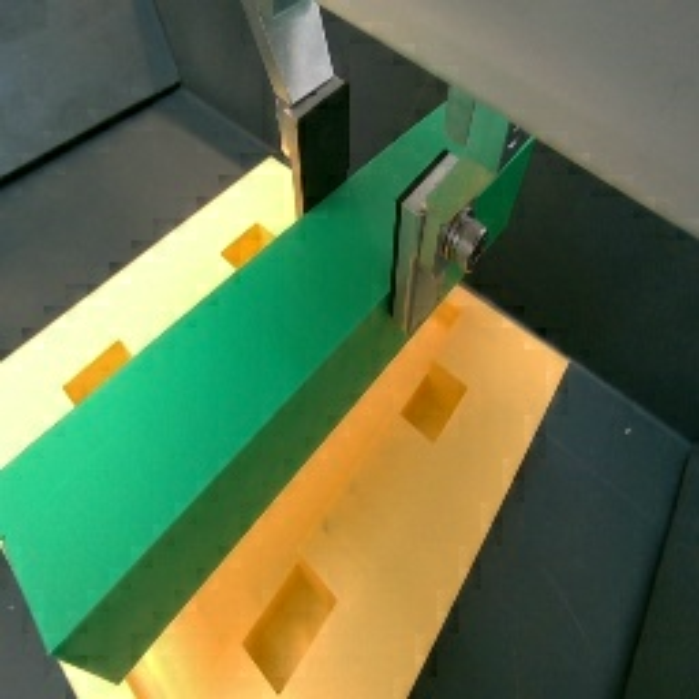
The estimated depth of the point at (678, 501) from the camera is 238 mm.
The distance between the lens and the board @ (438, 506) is 186 mm.
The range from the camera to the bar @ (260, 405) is 107 mm.
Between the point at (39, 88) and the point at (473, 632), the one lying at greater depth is the point at (39, 88).
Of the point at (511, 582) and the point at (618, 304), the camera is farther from the point at (618, 304).
